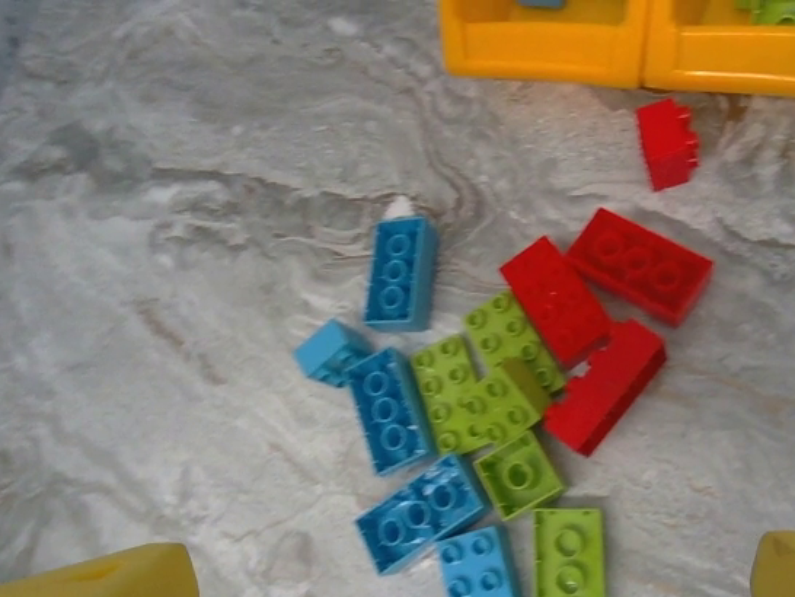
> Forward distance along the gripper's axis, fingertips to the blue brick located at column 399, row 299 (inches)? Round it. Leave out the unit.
9
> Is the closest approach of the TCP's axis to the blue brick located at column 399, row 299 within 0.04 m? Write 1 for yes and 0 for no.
0
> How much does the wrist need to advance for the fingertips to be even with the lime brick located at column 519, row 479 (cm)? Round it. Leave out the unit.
15
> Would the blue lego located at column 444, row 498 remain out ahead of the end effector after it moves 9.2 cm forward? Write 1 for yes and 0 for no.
1
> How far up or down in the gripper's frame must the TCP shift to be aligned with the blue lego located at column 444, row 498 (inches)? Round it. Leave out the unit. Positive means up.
-5
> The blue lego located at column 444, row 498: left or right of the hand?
left
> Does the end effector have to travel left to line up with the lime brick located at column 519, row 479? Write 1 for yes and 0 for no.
0
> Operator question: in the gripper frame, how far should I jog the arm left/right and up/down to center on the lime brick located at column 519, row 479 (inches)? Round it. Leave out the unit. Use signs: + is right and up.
(1, -4)
